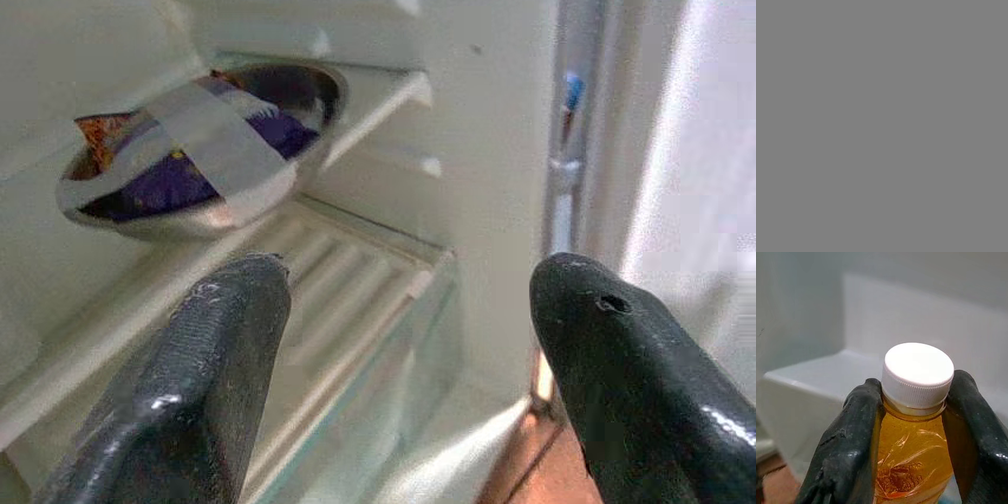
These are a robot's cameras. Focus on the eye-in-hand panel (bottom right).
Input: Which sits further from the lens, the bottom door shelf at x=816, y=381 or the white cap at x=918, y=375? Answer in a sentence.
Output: In this photo, of the white cap at x=918, y=375 and the bottom door shelf at x=816, y=381, the more distant one is the bottom door shelf.
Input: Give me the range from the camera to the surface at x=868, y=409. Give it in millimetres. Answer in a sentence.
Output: The surface at x=868, y=409 lies at roughly 68 mm from the camera.
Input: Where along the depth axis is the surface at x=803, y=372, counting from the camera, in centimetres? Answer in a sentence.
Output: The distance from the camera to the surface at x=803, y=372 is 22.8 cm.
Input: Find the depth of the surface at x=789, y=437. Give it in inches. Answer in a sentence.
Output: The camera is separated from the surface at x=789, y=437 by 13.7 in.
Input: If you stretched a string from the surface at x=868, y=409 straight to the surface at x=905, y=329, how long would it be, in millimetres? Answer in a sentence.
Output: A straight line from the surface at x=868, y=409 to the surface at x=905, y=329 would be 151 mm long.
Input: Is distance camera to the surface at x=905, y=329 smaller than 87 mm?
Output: no
